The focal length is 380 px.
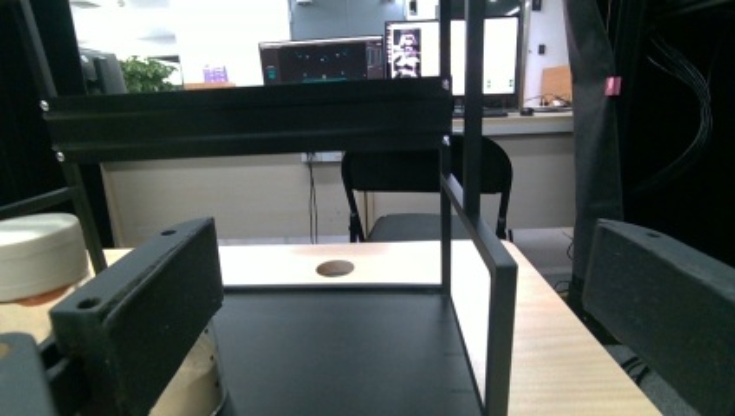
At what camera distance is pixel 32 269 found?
213mm

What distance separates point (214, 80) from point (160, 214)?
256.6 cm

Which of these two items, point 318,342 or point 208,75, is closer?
point 318,342

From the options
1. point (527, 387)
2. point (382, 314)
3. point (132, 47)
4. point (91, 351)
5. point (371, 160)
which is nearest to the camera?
point (91, 351)

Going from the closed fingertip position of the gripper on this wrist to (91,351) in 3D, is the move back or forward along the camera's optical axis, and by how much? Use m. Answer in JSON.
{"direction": "back", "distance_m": 0.056}

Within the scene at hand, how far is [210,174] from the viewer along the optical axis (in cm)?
171.5

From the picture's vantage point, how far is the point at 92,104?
356mm

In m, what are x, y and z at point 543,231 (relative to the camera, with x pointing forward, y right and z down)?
(1.759, 0.825, 0.107)

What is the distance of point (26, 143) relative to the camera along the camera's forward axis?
53.47 inches

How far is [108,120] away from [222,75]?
12.908 feet

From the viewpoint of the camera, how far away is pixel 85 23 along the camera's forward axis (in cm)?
375.8

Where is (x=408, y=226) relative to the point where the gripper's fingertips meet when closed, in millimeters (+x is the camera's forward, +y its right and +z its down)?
(1220, 137, 55)

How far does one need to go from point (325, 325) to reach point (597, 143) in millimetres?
1238

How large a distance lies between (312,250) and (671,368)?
21.53 inches

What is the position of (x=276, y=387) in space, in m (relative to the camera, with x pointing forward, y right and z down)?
(0.306, -0.073, 0.146)

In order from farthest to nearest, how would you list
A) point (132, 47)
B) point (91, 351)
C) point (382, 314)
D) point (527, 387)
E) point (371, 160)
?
point (132, 47) > point (371, 160) > point (382, 314) > point (527, 387) > point (91, 351)

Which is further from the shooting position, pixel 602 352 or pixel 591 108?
pixel 591 108

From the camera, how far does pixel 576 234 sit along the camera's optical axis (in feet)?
4.534

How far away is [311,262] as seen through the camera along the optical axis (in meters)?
0.552

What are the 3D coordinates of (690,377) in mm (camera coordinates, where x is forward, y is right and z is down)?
(66, 57, 30)

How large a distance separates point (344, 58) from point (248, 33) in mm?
2398

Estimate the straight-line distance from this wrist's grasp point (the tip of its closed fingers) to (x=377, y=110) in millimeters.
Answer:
254

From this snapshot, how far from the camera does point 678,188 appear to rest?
1174 mm

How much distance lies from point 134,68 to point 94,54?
213.7cm

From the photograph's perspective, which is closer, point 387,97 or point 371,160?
point 387,97

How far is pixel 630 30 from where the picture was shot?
1144 mm

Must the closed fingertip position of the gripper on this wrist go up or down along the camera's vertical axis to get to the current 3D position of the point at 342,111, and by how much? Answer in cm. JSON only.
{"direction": "up", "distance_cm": 9.6}
